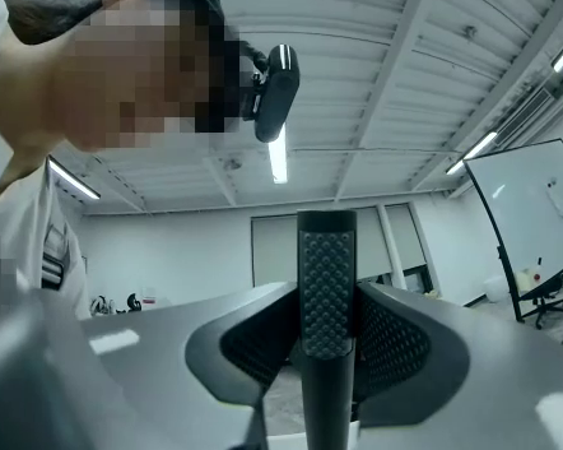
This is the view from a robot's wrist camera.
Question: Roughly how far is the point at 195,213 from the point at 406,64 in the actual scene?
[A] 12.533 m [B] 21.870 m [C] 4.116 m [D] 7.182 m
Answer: C

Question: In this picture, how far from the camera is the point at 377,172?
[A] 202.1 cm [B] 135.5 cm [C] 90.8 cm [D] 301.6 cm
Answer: D

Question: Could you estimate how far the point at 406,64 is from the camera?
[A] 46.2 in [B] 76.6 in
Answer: A

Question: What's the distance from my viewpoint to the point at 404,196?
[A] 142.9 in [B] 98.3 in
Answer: A

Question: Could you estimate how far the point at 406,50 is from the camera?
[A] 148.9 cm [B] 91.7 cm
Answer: B

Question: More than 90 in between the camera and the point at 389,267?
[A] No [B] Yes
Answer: B

